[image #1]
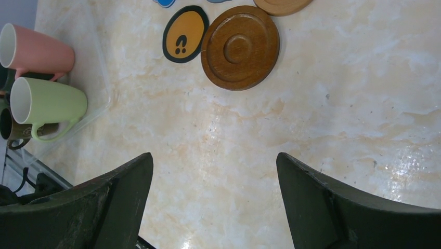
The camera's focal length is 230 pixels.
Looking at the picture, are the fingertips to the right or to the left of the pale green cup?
right
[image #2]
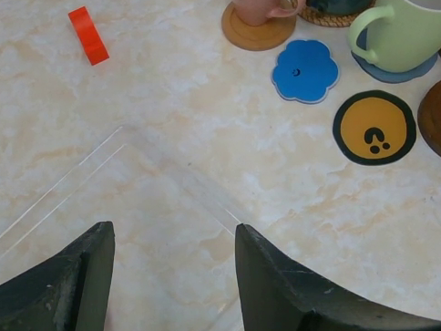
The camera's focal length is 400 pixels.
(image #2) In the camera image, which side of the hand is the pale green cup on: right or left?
right
